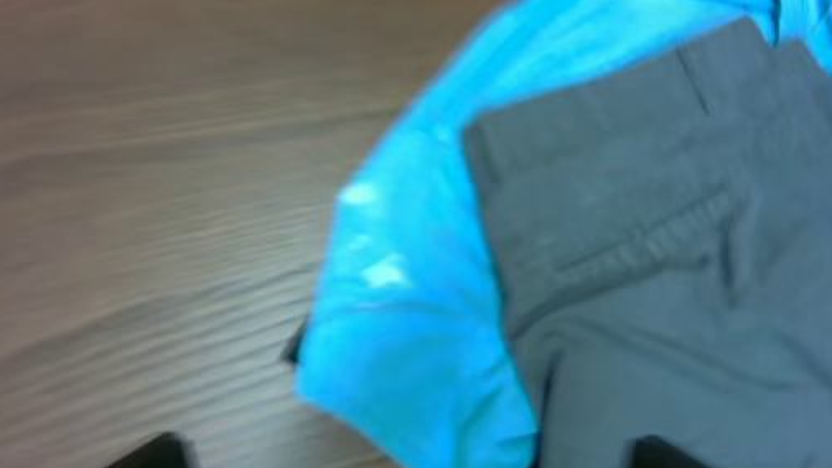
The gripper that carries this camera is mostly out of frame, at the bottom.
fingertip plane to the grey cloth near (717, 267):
0.215 meters.
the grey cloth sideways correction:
Right: 0.182 meters.
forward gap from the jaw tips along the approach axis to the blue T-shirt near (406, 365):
0.187 meters.
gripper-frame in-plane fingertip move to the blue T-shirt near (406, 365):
Left: 0.002 meters, then down: 0.110 meters.
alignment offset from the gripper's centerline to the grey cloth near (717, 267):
Right: 0.182 meters, then down: 0.060 meters.
